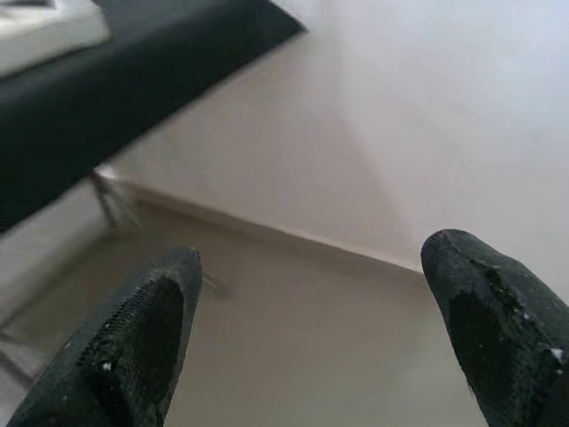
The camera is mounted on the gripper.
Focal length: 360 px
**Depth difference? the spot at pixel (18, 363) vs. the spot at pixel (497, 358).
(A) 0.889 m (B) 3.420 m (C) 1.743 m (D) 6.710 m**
(A)

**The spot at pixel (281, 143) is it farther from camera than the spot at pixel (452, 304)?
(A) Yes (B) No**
(A)

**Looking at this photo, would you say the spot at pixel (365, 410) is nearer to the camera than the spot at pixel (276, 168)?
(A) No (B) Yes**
(B)

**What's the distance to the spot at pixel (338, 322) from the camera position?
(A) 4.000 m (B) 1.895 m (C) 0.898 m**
(C)

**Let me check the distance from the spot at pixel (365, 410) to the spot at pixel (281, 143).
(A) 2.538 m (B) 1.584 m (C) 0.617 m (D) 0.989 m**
(C)

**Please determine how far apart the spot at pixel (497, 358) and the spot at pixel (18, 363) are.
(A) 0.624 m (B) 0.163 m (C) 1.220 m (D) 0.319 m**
(C)

